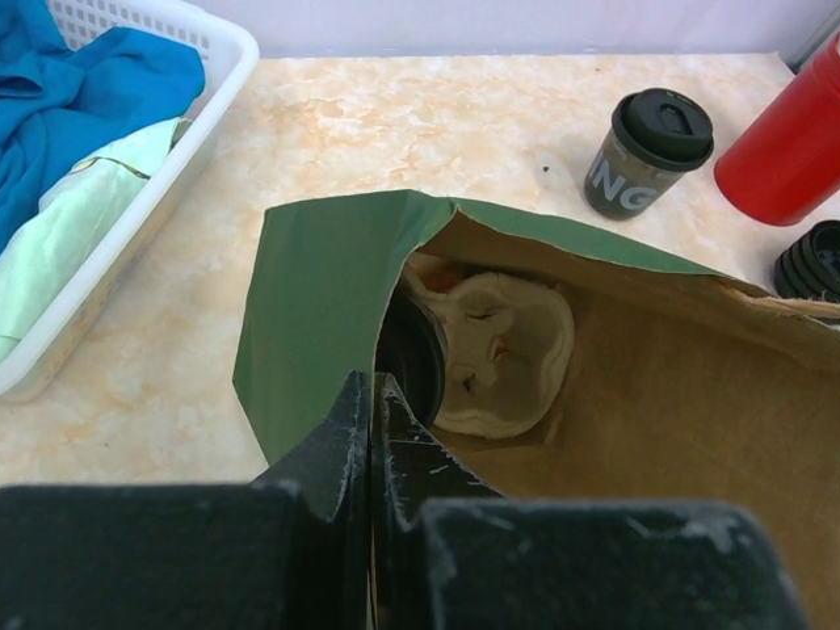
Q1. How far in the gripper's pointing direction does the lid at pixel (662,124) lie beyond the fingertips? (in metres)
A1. The lid at pixel (662,124): 0.35 m.

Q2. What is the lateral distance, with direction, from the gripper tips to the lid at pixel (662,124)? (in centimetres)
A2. 24 cm to the right or so.

